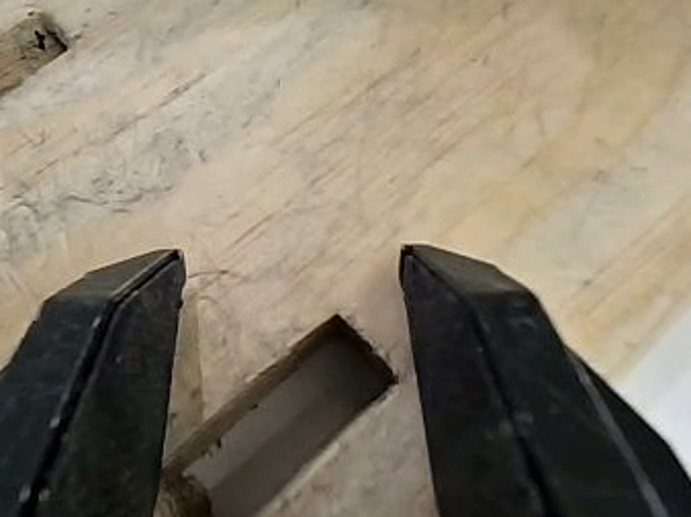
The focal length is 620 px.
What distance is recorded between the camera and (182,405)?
9.7 centimetres

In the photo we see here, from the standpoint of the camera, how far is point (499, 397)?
0.07 meters

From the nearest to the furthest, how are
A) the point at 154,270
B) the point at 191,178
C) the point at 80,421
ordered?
the point at 80,421 < the point at 154,270 < the point at 191,178

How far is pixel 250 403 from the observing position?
0.10m

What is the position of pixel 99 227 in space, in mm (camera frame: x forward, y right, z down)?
(109, -44, -6)

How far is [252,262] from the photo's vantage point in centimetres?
10.7

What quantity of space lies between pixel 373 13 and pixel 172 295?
7.8 centimetres

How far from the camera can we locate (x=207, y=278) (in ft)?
0.35

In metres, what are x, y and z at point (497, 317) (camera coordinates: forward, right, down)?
(0.072, 0.017, 0.007)

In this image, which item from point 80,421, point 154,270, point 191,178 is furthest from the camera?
point 191,178

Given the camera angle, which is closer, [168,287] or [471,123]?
[168,287]

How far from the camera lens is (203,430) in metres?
0.10

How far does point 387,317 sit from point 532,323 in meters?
0.03

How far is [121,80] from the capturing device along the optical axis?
0.12 meters

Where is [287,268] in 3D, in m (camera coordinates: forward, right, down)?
(0.107, -0.010, 0.002)

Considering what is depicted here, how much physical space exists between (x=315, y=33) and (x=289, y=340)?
68mm

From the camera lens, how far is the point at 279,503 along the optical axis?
0.09 m

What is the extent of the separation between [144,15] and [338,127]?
53mm

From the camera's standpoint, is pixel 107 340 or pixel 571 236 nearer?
pixel 107 340

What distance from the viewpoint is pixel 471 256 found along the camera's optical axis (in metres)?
0.11

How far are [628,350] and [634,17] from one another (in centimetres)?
7.1

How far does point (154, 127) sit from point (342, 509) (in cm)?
7.7

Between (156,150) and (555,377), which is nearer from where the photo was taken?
(555,377)
